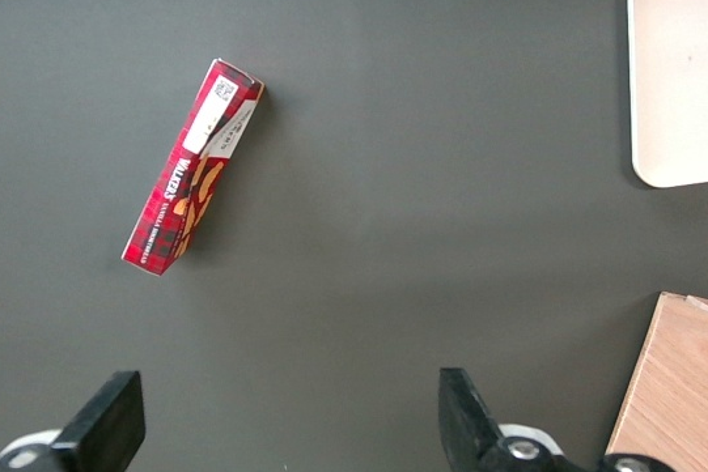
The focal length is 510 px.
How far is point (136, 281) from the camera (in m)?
0.590
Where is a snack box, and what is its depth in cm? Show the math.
Position in the image: (191, 168)
Edge pixels: (146, 271), (240, 70)
Apparent size = sqrt((240 - 146)^2 + (271 - 70)^2) = 222 px
Actual size ≈ 21.2 cm
Distance = focal length * actual size / apparent size = 510 * 21.2 / 222 = 48.7 cm
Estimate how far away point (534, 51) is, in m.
0.548
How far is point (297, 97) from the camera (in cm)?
55.4
